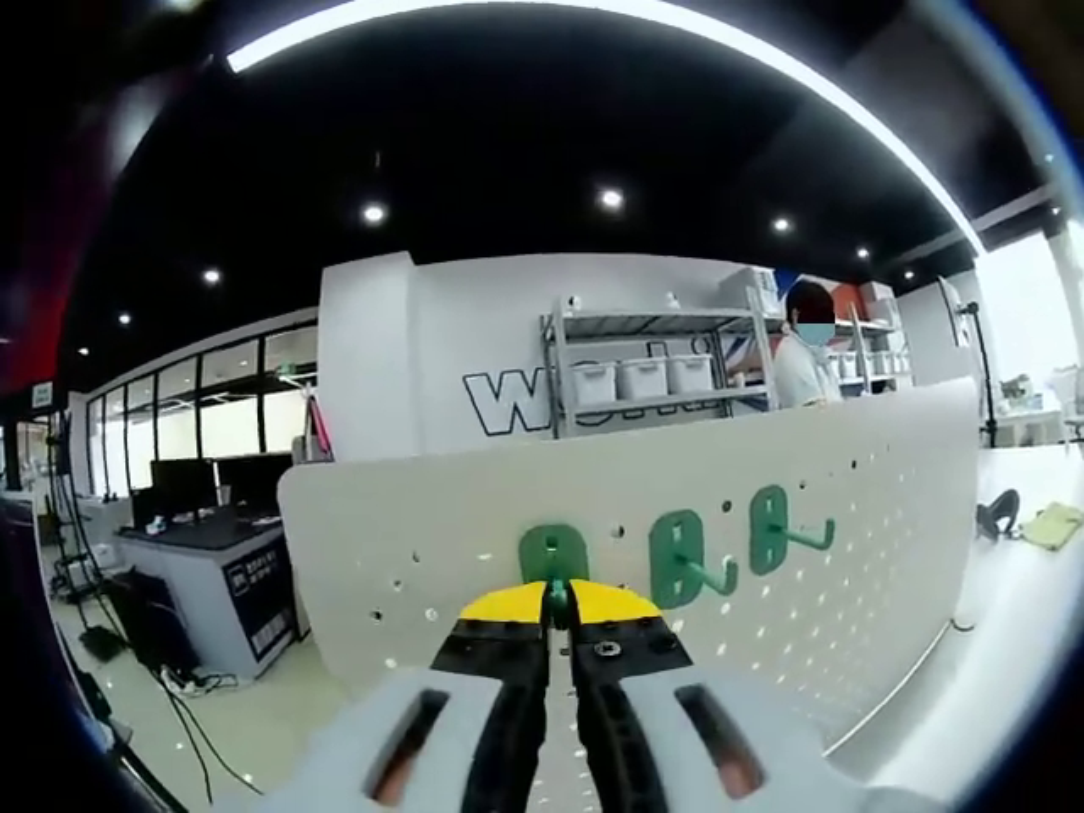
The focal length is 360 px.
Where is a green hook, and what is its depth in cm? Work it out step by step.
Location: (556, 553)
Edge pixels: (518, 554), (586, 550)
Apparent span = √((586 − 518)² + (554 − 550)²) = 68 px
Real span ≈ 2.6 cm
Distance = focal length × real span / apparent span = 360 × 2.6 / 68 = 13.8 cm
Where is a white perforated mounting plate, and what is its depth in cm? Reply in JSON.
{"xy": [847, 492], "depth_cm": 15.1}
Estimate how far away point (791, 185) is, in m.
2.09
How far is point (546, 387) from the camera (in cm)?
263.4
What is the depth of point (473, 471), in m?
0.13
